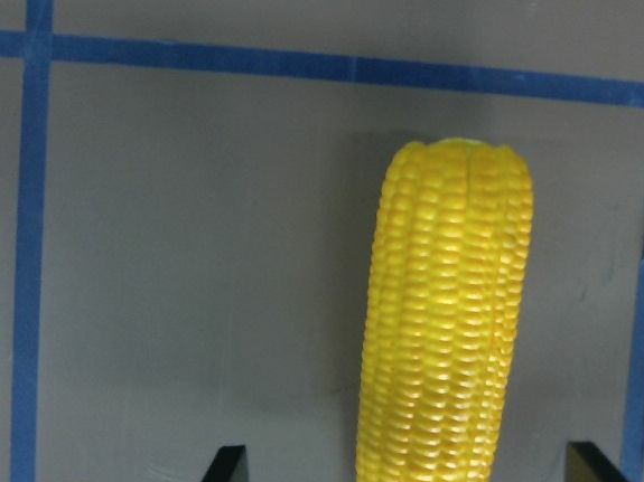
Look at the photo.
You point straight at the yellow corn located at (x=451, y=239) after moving 15 mm right and 67 mm up.
